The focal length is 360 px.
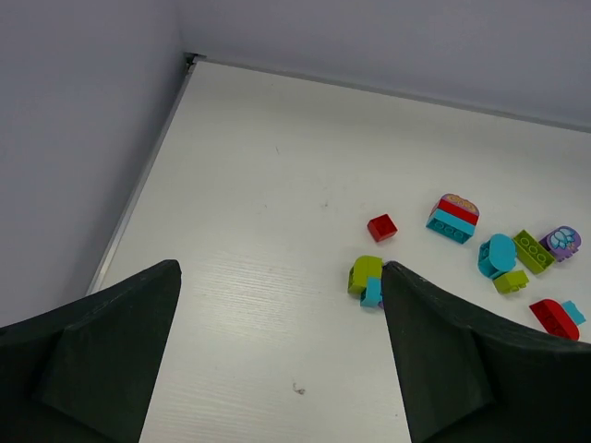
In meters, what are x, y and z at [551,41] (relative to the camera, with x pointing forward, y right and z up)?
(0.607, 0.442, 0.315)

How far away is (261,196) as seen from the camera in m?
0.572

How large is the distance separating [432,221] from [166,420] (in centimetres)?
45.2

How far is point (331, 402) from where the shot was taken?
17.23 inches

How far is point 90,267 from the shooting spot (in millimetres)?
530

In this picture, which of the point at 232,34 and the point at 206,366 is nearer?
the point at 206,366

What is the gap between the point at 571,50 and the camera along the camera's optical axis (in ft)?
2.016

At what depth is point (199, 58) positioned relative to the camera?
0.724 meters

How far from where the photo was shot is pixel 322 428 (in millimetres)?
424

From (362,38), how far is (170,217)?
46.5cm

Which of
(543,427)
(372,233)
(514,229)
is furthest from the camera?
(514,229)

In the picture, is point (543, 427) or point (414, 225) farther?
point (414, 225)

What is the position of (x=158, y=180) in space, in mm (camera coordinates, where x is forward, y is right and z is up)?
(571, -211, 74)

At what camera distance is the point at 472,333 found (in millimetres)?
75

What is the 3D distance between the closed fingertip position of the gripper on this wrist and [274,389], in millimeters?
343

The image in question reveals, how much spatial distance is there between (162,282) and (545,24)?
2.421 ft

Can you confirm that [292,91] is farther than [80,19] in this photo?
Yes

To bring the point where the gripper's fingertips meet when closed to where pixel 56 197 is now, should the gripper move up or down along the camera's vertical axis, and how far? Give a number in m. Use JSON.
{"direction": "up", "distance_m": 0.054}

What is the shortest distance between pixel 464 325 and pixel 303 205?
0.493 meters

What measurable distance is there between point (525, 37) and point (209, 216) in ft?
2.001

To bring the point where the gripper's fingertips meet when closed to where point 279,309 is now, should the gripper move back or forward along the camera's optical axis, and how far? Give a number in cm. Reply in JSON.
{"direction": "forward", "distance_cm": 33.8}

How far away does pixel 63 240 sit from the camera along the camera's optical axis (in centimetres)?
46.4

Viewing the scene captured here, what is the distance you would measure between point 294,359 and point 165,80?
55.1cm

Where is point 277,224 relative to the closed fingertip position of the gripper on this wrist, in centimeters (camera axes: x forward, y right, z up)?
(40.0, -1.6, 2.1)

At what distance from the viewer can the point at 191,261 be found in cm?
51.0

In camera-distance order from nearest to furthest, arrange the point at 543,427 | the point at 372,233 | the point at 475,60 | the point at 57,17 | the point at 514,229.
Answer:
the point at 543,427
the point at 57,17
the point at 372,233
the point at 514,229
the point at 475,60

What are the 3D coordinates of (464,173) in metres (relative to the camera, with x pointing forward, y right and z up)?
(0.630, 0.304, 0.095)
